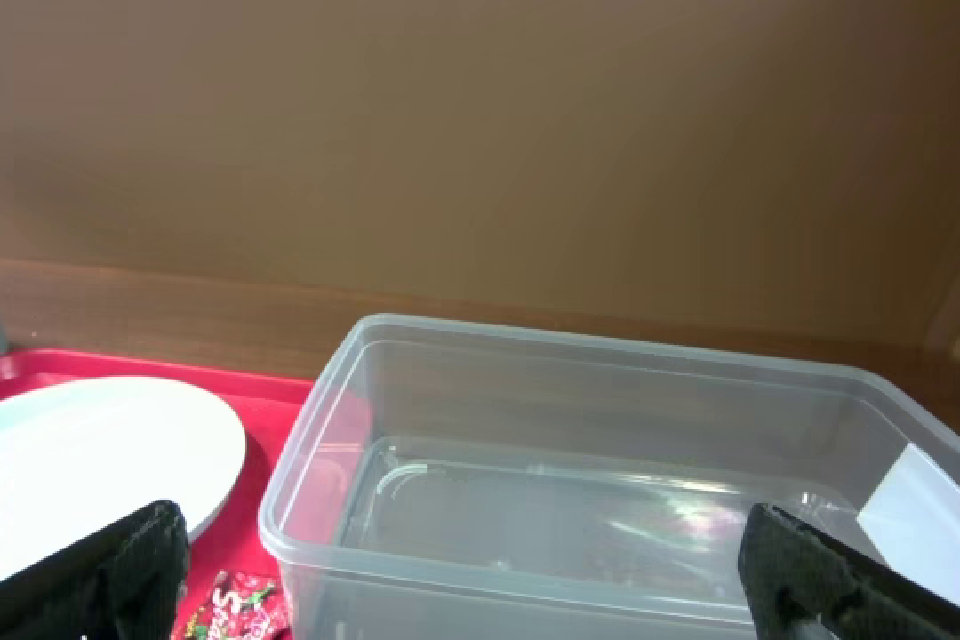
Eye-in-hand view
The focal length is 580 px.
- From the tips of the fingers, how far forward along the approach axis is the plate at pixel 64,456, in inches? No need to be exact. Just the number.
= 8
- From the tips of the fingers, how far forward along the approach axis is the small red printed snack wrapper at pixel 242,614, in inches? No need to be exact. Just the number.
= 4
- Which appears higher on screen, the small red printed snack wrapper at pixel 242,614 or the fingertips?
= the fingertips
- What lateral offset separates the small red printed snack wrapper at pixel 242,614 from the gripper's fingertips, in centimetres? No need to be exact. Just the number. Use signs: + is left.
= 10
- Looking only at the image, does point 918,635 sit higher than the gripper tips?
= no
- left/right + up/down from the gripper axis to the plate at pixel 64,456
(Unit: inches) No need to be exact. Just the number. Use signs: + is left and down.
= [10, 6]
